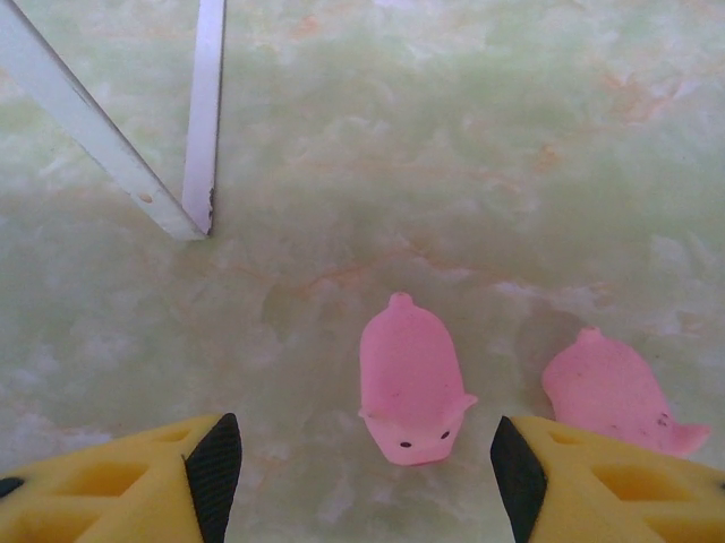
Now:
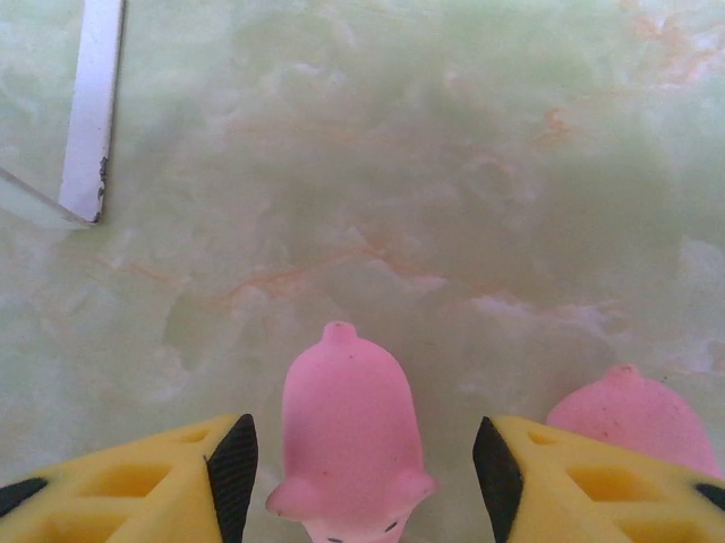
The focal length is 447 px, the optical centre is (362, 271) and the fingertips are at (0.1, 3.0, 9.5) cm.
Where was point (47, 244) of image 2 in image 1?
[171, 253]
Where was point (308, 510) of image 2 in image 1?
[386, 421]
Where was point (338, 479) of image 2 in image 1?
[406, 399]
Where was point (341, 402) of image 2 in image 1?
[405, 346]
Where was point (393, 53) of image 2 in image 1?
[423, 107]
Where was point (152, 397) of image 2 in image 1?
[255, 362]
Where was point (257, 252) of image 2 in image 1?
[329, 254]
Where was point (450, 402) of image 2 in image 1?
[480, 361]
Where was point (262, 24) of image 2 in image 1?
[323, 88]
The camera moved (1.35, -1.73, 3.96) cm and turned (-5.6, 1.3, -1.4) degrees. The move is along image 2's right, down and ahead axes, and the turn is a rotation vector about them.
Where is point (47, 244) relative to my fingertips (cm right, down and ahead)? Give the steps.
In image 1: (171, 253)
Lens distortion: small
With the camera's turn undone = (171, 253) rotated by (5.6, -1.3, 1.4) degrees = (158, 204)
Disparity in x = 158 - 47 = 111 px
Pixels from centre = 158 - 362 = -204 px
Depth = (focal length * move right - pixels from centre * move ahead) / disparity = (447 * 1.35 - (-204) * 3.96) / 111 = (603.45 - (-807.84)) / 111 = 1411.29 / 111 = 12.7 cm
Right of the camera ≈ -9.1 cm
Down from the camera ≈ -0.8 cm
From the fingertips = (right, down, depth) - fingertips = (-9.1, -0.8, 12.7) - (0.1, 3.0, 9.5) = (-9.2, -3.8, 3.2) cm
Between the fingers? no
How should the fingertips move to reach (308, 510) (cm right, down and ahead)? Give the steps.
In image 1: (386, 421)
Lens distortion: small
With the camera's turn undone = (386, 421) rotated by (5.6, -1.3, 1.4) degrees = (372, 374)
Disparity in y = 374 - 510 = -136 px
Pixels from centre = 374 - 271 = 103 px
Depth = (focal length * move down - pixels from centre * move ahead) / disparity = (447 * (-1.73) - 103 * 3.96) / (-136) = (-773.31 - 407.88) / (-136) = -1181.19 / (-136) = 8.7 cm
Right of the camera = (x - centre x) * depth / focal length = (308 - 362) * 8.7 / 447 = -1.1 cm
Down from the camera = (y - centre y) * depth / focal length = (510 - 271) * 8.7 / 447 = 4.7 cm
From the fingertips = (right, down, depth) - fingertips = (-1.1, 4.7, 8.7) - (0.1, 3.0, 9.5) = (-1.2, 1.7, -0.8) cm
Between the fingers? maybe
